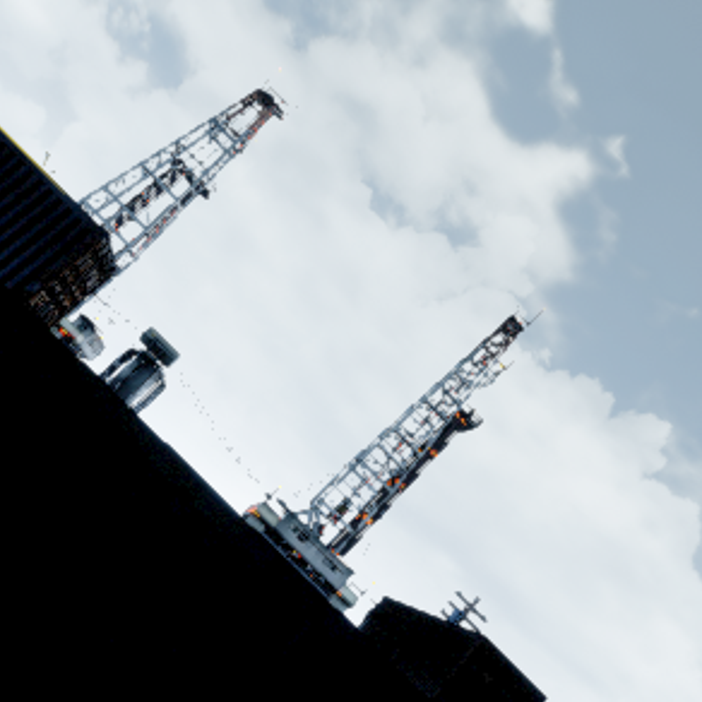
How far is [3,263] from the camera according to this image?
17.7 meters

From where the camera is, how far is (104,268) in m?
19.9

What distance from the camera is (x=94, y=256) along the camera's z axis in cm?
1885

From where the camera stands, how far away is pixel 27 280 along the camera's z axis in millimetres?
17738
